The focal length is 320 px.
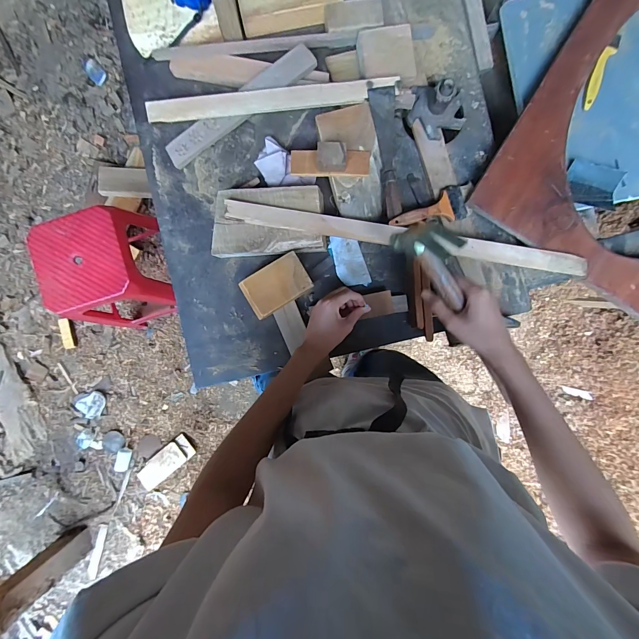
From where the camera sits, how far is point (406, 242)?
40.7 centimetres

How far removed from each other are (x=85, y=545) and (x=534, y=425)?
1.727 metres

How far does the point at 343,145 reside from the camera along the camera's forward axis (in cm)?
52.4

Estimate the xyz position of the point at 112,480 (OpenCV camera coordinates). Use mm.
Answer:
(-876, 680, 1353)

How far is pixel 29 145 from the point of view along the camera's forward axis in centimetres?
141.3

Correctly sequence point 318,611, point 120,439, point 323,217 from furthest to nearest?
point 120,439 → point 323,217 → point 318,611

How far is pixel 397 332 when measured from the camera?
61.1 centimetres

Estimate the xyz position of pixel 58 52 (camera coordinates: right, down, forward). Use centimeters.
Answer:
(-113.2, -115.8, 139.0)

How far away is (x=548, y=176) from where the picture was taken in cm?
57.3

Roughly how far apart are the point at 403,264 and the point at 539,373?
0.952 meters

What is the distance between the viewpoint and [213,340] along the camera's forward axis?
60.2cm

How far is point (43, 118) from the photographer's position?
1411 millimetres

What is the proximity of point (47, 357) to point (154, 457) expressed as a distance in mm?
640

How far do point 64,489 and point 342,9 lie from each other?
1886mm

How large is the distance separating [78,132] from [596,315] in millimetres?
2133

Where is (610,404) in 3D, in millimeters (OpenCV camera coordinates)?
(1025, 298, 1128)

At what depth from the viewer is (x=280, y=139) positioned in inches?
23.62

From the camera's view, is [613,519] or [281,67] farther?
[281,67]

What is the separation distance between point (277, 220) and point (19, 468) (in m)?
1.706

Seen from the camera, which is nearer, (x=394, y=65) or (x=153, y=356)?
(x=394, y=65)

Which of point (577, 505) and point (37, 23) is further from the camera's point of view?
point (37, 23)

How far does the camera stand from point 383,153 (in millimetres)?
565

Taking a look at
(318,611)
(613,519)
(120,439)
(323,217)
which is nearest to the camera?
(318,611)
